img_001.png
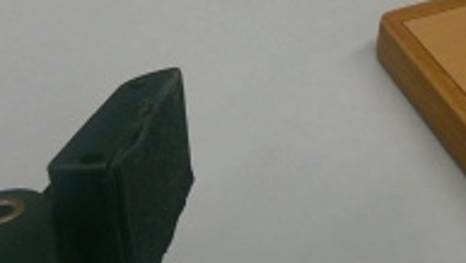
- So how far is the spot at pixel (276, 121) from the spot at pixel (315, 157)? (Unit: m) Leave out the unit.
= 0.024
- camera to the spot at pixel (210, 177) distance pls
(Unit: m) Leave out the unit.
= 0.199
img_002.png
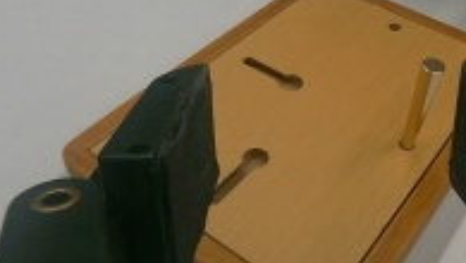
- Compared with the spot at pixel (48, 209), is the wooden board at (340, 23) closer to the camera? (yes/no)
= No
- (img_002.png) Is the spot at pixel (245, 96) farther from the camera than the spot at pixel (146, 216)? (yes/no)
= Yes
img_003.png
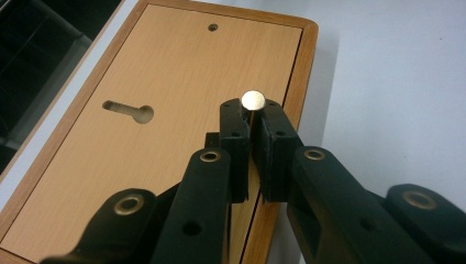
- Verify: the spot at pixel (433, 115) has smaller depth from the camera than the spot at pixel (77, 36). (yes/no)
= Yes
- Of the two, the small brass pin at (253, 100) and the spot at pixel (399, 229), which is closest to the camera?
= spot at pixel (399, 229)
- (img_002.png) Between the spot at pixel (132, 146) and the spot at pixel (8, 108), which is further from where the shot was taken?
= spot at pixel (8, 108)
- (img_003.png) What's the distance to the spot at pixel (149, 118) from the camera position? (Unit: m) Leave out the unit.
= 0.122
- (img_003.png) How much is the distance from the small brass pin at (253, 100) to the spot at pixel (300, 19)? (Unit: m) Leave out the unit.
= 0.090
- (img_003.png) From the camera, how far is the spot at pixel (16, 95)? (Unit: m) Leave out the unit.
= 1.358
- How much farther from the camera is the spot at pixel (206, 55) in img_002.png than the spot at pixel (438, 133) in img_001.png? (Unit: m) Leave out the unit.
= 0.040
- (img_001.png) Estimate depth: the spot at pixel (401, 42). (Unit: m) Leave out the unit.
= 0.210
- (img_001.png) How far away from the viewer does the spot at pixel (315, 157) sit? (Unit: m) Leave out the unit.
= 0.200
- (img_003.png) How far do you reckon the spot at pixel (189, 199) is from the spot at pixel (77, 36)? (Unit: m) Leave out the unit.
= 1.812
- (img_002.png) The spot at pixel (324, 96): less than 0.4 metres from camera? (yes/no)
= Yes
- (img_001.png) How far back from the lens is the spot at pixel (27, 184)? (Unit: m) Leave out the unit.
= 0.205
